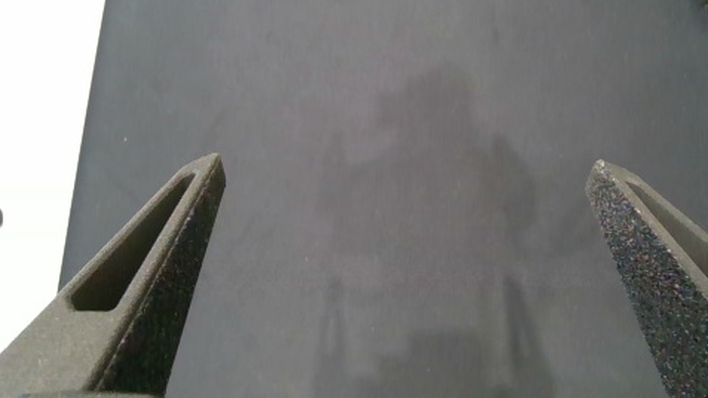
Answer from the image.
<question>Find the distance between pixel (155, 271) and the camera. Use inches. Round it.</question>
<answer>Roughly 3 in from the viewpoint.</answer>
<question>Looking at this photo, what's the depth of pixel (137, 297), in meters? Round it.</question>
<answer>Around 0.08 m.</answer>
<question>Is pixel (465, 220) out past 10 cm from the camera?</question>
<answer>Yes</answer>
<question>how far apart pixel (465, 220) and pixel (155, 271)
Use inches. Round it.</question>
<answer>About 9 in, straight-line.</answer>
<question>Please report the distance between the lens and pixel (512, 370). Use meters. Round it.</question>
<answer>0.27 m or so.</answer>
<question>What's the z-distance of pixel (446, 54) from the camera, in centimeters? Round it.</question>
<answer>That's 32 cm.</answer>
